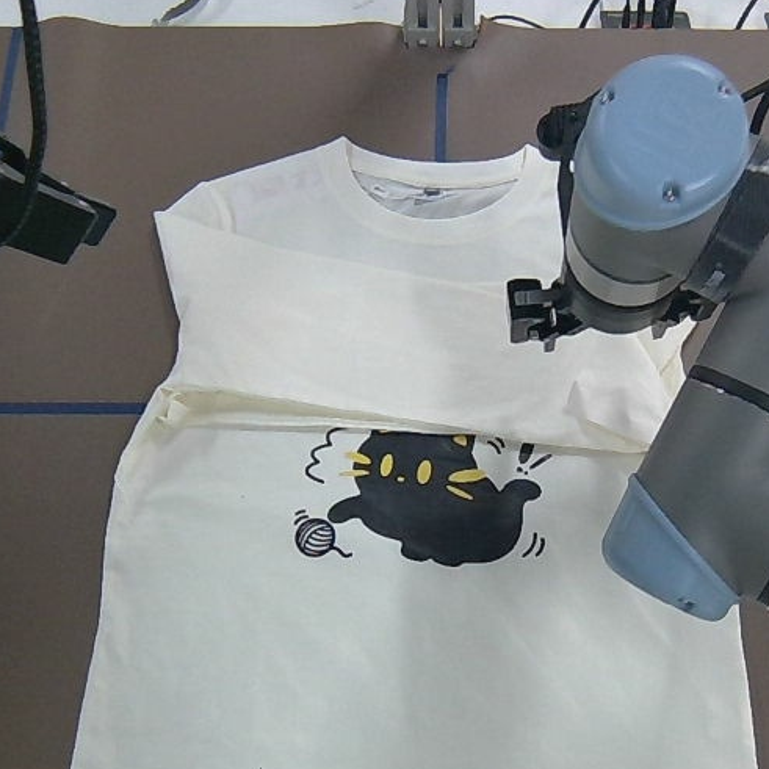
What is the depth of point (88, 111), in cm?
99.6
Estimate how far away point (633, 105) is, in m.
0.49
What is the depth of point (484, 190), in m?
0.97
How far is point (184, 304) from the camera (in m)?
0.91
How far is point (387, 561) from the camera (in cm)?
84.9
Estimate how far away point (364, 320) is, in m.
0.92
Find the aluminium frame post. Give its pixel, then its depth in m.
(439, 13), 0.991 m
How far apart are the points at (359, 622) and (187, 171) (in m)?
0.45
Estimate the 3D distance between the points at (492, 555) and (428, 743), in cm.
15.5
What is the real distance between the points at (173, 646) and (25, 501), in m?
0.17
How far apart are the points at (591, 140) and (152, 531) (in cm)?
49.6
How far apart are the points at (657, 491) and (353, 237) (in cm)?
51.5
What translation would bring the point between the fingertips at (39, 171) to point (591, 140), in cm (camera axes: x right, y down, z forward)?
26.9, -0.1, -4.0
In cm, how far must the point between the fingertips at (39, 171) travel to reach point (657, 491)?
34.4
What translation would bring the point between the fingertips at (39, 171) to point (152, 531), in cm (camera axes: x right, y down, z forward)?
-3.3, 17.6, 31.1
